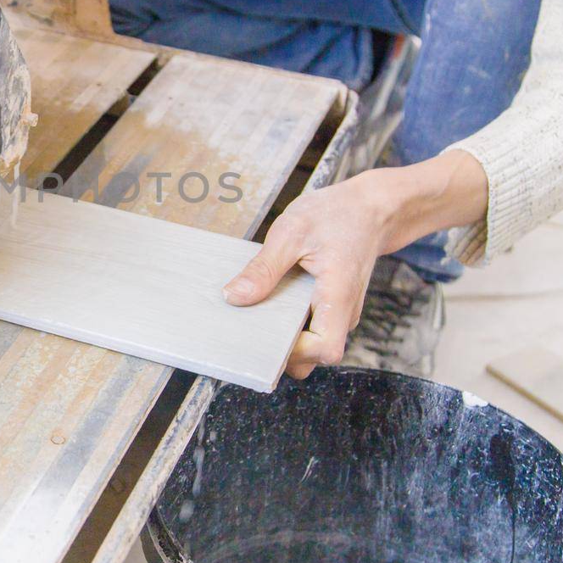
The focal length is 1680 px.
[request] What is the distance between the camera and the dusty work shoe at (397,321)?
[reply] 142.3cm.
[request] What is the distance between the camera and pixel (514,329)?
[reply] 154.2cm.
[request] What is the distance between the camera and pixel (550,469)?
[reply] 110.6cm.
